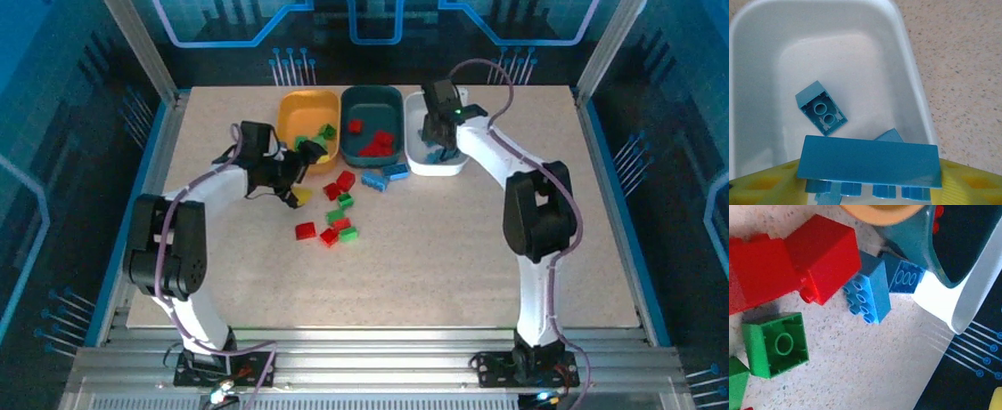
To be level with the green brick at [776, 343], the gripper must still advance 7.3 cm.
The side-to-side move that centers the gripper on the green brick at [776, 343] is 4.3 cm left.
